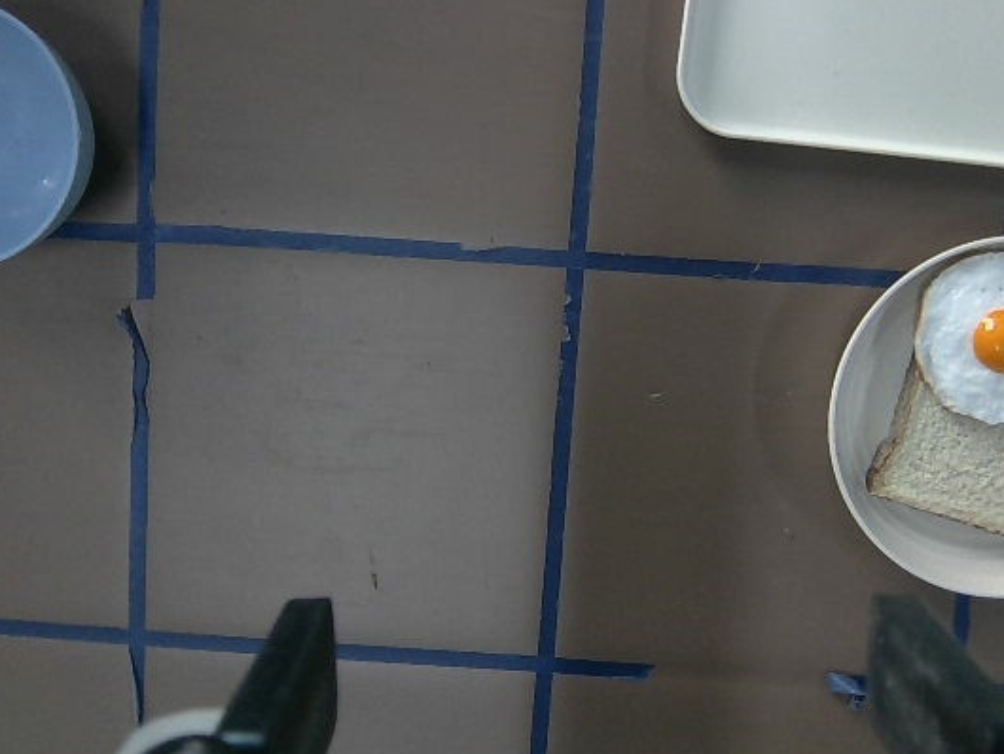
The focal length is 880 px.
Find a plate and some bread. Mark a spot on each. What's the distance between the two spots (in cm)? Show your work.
Plate: at (961, 557), depth ≈ 48.9 cm
Bread: at (1003, 480), depth ≈ 48.2 cm
Difference across the image ≈ 4.9 cm
Depth difference = 48.9 − 48.2 = 0.7 cm
Total distance = √(difference across the image² + depth difference²) = √(4.9² + 0.7²) = 4.9 cm
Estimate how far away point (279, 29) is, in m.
0.477
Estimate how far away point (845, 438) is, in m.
0.481
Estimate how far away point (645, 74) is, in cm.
47.9
